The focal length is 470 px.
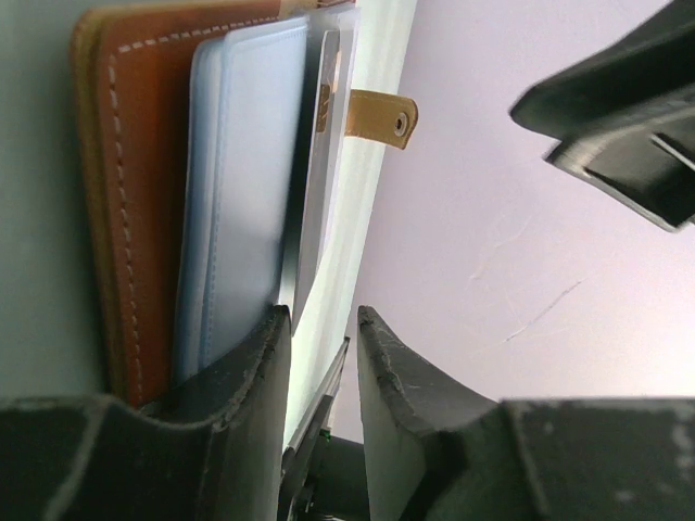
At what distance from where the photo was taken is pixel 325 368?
459 mm

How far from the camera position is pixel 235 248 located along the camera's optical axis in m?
0.096

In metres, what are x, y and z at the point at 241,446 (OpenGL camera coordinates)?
(-0.015, -0.026, -0.064)

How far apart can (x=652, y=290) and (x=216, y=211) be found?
2.383 feet

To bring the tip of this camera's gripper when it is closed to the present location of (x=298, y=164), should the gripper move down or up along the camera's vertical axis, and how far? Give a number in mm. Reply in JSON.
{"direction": "up", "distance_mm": 46}

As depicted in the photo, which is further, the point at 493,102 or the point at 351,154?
the point at 493,102

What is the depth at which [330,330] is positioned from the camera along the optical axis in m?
0.438

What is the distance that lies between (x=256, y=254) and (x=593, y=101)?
0.481 ft

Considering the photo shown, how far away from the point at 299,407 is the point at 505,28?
59.7 cm

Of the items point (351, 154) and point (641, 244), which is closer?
point (351, 154)

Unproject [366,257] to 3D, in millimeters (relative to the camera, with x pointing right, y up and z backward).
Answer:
(27, 4, -706)

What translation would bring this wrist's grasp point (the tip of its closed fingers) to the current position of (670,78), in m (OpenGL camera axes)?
(0.132, 0.088, -0.035)

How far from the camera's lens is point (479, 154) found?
0.674 m

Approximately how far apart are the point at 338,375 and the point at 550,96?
1.652 ft

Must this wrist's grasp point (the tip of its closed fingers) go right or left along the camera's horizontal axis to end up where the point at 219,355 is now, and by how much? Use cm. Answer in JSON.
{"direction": "left", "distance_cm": 2.0}

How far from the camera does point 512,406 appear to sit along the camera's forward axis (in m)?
0.034

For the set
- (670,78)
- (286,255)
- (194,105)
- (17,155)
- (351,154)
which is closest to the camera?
(17,155)

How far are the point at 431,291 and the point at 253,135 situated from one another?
62.2 cm

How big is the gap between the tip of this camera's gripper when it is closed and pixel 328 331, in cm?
26.6

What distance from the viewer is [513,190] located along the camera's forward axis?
672 mm

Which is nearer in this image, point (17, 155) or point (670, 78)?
point (17, 155)

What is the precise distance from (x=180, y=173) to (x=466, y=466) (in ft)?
0.200

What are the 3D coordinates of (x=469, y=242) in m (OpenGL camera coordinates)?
(0.175, 0.026, -0.683)

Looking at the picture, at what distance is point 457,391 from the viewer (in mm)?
83

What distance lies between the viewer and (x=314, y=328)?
1.044ft

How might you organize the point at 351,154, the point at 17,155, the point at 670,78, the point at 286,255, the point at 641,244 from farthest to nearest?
1. the point at 641,244
2. the point at 351,154
3. the point at 670,78
4. the point at 286,255
5. the point at 17,155

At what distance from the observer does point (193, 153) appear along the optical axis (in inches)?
2.94
